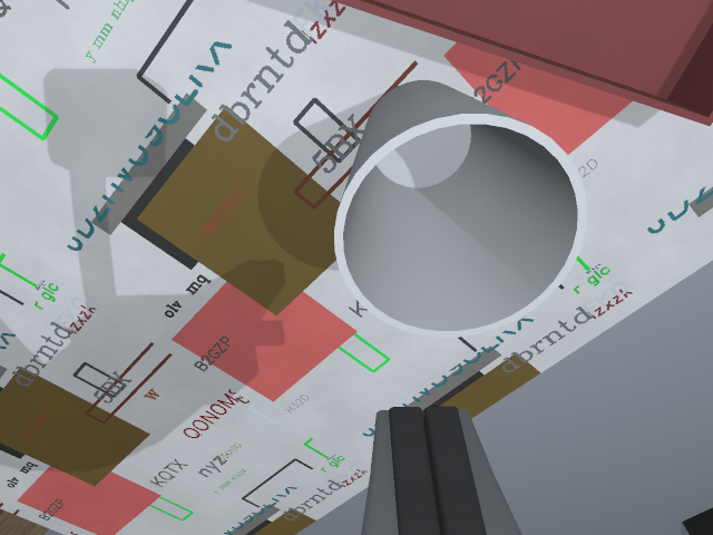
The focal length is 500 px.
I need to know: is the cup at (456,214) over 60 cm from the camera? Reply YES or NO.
NO
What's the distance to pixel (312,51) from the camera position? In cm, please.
roughly 23.7 cm
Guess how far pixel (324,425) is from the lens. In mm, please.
roughly 373 mm
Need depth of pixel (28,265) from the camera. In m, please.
roughly 0.298 m
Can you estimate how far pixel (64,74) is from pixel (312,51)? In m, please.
roughly 0.122 m
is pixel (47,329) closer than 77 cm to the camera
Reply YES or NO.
YES
